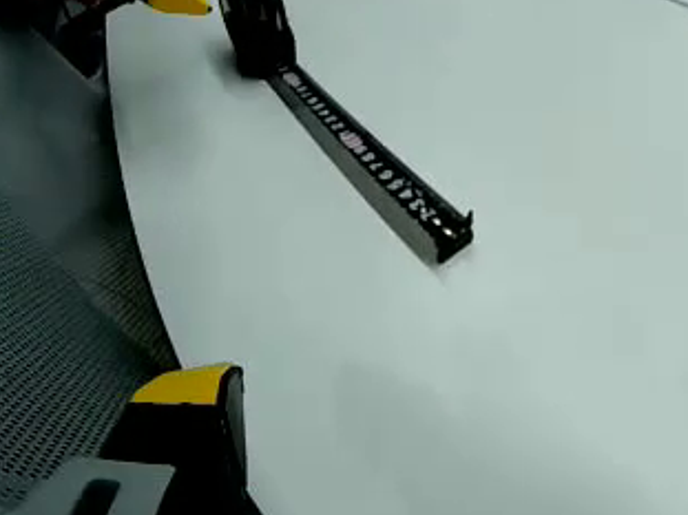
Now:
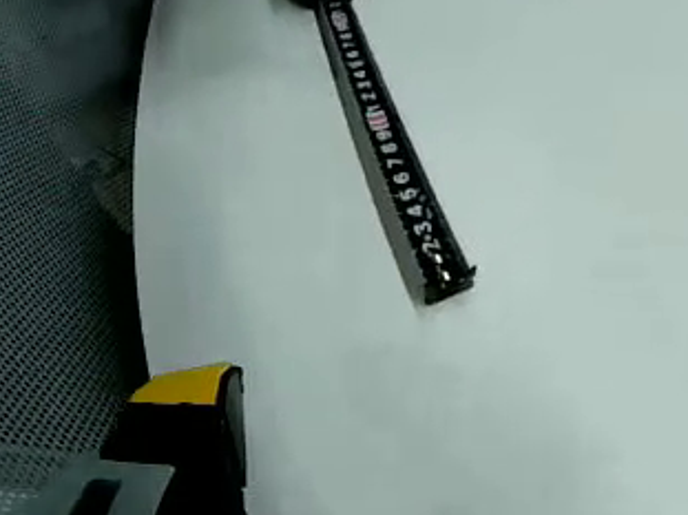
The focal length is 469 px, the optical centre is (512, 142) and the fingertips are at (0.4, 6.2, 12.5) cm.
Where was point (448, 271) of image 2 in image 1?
[449, 228]
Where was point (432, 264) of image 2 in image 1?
[434, 227]
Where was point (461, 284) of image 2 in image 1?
[463, 236]
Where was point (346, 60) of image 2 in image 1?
[308, 106]
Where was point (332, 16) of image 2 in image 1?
[285, 78]
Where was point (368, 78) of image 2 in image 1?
[332, 114]
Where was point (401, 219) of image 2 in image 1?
[397, 202]
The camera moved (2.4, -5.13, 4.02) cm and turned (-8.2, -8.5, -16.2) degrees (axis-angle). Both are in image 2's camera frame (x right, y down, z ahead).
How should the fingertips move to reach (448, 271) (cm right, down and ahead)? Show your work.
Match in image 1: (449, 228)
Lens distortion: small
Corrected for the turn = (449, 228) rotated by (8.2, 8.5, 16.2) degrees = (507, 149)
Parallax in y = 149 - 271 = -122 px
Pixels from centre = 149 - 142 = 7 px
Depth = (focal length · move down - pixels from centre · move ahead) / parallax = (469 · (-5.13) - 7 · 4.02) / (-122) = (-2405.97 - 28.14) / (-122) = -2434.11 / (-122) = 20.0 cm
Right of the camera ≈ -2.8 cm
Down from the camera ≈ 5.7 cm
From the fingertips = (right, down, depth) - fingertips = (-2.8, 5.7, 20.0) - (0.4, 6.2, 12.5) = (-3.2, -0.5, 7.5) cm
If I closed now, would that point be between the fingertips? no
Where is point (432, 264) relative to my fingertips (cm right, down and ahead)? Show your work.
Match in image 1: (434, 227)
Lens distortion: small
Corrected for the turn = (434, 227) rotated by (8.2, 8.5, 16.2) degrees = (493, 144)
Parallax in y = 144 - 264 = -120 px
Pixels from centre = 144 - 142 = 2 px
Depth = (focal length · move down - pixels from centre · move ahead) / parallax = (469 · (-5.13) - 2 · 4.02) / (-120) = (-2405.97 - 8.04) / (-120) = -2414.01 / (-120) = 20.1 cm
Right of the camera ≈ -3.5 cm
Down from the camera ≈ 5.4 cm
From the fingertips = (right, down, depth) - fingertips = (-3.5, 5.4, 20.1) - (0.4, 6.2, 12.5) = (-3.9, -0.8, 7.6) cm
If I closed now, would that point be between the fingertips? no
